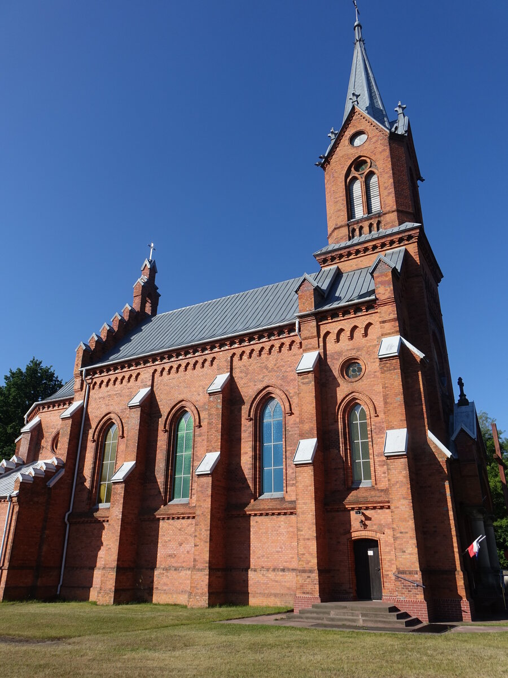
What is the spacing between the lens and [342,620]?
49.2ft

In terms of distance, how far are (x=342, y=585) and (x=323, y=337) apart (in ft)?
30.1

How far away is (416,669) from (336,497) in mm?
9658

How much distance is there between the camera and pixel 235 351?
23234 mm

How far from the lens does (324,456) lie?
19.3m

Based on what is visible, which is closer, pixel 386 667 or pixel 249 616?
pixel 386 667

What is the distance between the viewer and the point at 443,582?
1619 centimetres

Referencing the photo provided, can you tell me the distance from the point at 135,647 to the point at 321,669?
4.37 m

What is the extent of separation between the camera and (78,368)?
28141 mm

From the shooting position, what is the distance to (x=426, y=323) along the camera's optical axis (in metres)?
21.5

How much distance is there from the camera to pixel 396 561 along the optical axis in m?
16.1

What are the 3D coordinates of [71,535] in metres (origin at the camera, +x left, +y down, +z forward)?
(8.74, 9.41, 24.44)

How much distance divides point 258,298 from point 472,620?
668 inches

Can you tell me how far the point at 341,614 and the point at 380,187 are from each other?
757 inches

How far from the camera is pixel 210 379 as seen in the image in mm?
23562

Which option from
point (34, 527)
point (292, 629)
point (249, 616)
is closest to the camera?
point (292, 629)

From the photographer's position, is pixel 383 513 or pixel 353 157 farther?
pixel 353 157

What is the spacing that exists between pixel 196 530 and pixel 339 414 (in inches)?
281

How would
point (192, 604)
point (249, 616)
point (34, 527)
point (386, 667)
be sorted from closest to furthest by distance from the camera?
point (386, 667) → point (249, 616) → point (192, 604) → point (34, 527)

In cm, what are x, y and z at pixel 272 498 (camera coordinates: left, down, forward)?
(-72, 622, 1998)

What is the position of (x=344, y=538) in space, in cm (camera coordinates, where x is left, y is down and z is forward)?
(-313, 694, 1777)

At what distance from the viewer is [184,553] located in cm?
2109
